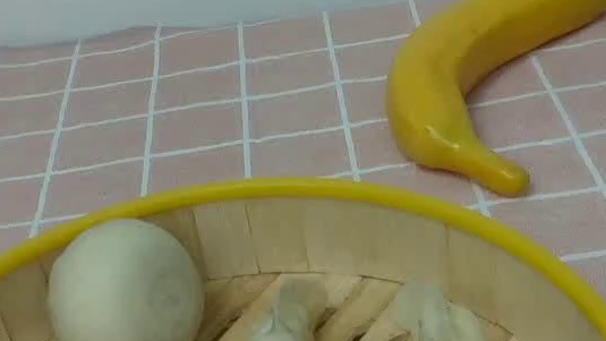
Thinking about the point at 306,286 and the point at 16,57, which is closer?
the point at 306,286

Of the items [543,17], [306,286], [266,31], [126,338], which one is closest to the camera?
[126,338]

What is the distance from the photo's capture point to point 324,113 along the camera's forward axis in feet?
1.545

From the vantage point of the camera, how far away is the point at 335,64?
507 mm

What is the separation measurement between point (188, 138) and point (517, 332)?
194 mm

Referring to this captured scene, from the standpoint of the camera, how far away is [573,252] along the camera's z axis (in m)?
0.369

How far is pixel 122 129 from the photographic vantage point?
48.2 centimetres

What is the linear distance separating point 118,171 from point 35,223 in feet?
0.148

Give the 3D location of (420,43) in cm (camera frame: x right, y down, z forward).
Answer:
(5.2, -5.6, 45.3)

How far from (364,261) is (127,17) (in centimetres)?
25.6

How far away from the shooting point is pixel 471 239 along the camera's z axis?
336mm

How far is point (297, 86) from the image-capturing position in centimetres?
49.4

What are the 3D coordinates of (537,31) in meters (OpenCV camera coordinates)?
(0.109, -0.064, 0.481)

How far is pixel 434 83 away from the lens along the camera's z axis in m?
0.431

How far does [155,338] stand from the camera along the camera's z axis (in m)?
0.323

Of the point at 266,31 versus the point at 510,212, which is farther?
the point at 266,31

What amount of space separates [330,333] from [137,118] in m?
0.186

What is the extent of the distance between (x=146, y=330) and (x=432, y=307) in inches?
3.93

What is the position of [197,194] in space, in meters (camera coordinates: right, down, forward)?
(-0.038, 0.009, 0.371)

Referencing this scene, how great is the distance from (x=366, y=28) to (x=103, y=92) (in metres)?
0.139

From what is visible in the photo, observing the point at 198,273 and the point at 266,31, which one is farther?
the point at 266,31

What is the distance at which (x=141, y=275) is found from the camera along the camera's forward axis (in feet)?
1.064

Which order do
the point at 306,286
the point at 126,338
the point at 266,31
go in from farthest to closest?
the point at 266,31, the point at 306,286, the point at 126,338
